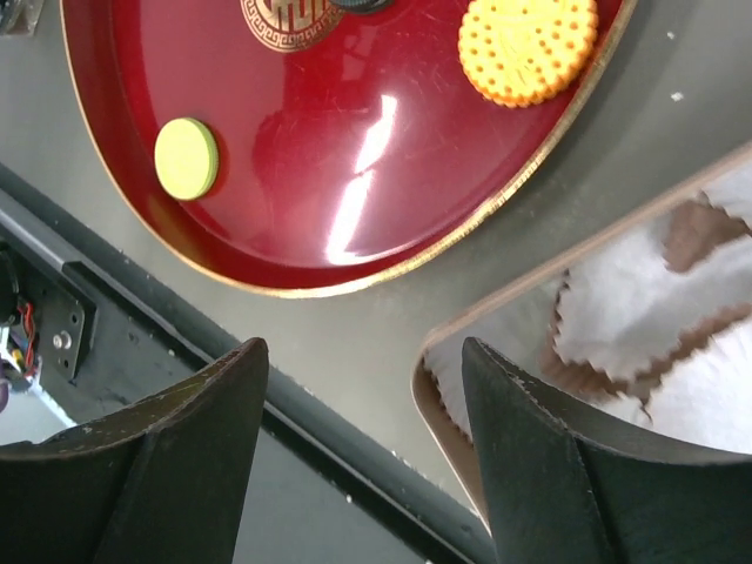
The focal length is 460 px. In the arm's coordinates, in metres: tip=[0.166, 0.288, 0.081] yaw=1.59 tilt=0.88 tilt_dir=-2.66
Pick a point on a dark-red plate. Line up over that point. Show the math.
Dark-red plate: pixel (353, 153)
Going straight down, the gripper lands at: (439, 315)
Gap right in the image ~ -0.041 m
Gap up in the image ~ 0.074 m
Image right, in the arm's axes = (cos(yaw), sin(yaw)) = (cos(1.59), sin(1.59)) = (-0.019, 1.000)
Image up, in the arm's axes = (-sin(yaw), cos(yaw)) = (-1.000, -0.019)
Move = gap right * image right + gap up * image up = -0.041 * (-0.019, 1.000) + 0.074 * (-1.000, -0.019) = (-0.073, -0.042) m
Target = tip + move = (0.166, 0.288) + (-0.073, -0.042) = (0.093, 0.246) m
Distance to move = sqrt((-0.073)**2 + (-0.042)**2) = 0.084 m
Lined up to begin with (within 0.02 m)? 0.084 >= 0.02, so no
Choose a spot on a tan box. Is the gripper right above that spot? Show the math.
Tan box: pixel (517, 294)
Going straight down, the gripper lands at: (439, 315)
Gap right in the image ~ 0.040 m
Gap up in the image ~ 0.016 m
Image right, in the arm's axes = (cos(yaw), sin(yaw)) = (cos(1.59), sin(1.59)) = (-0.019, 1.000)
Image up, in the arm's axes = (-sin(yaw), cos(yaw)) = (-1.000, -0.019)
Move = gap right * image right + gap up * image up = 0.040 * (-0.019, 1.000) + 0.016 * (-1.000, -0.019) = (-0.017, 0.040) m
Target = tip + move = (0.166, 0.288) + (-0.017, 0.040) = (0.149, 0.328) m
Distance to move = sqrt((-0.017)**2 + 0.040**2) = 0.043 m
Lined up (within 0.02 m)? 0.043 >= 0.02, so no
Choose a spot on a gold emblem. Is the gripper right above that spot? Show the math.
Gold emblem: pixel (294, 18)
Going straight down, the gripper lands at: (439, 315)
Gap right in the image ~ -0.071 m
Gap up in the image ~ 0.138 m
Image right, in the arm's axes = (cos(yaw), sin(yaw)) = (cos(1.59), sin(1.59)) = (-0.019, 1.000)
Image up, in the arm's axes = (-sin(yaw), cos(yaw)) = (-1.000, -0.019)
Move = gap right * image right + gap up * image up = -0.071 * (-0.019, 1.000) + 0.138 * (-1.000, -0.019) = (-0.137, -0.074) m
Target = tip + move = (0.166, 0.288) + (-0.137, -0.074) = (0.029, 0.214) m
Distance to move = sqrt((-0.137)**2 + (-0.074)**2) = 0.156 m
Lined up (within 0.02 m)? 0.156 >= 0.02, so no
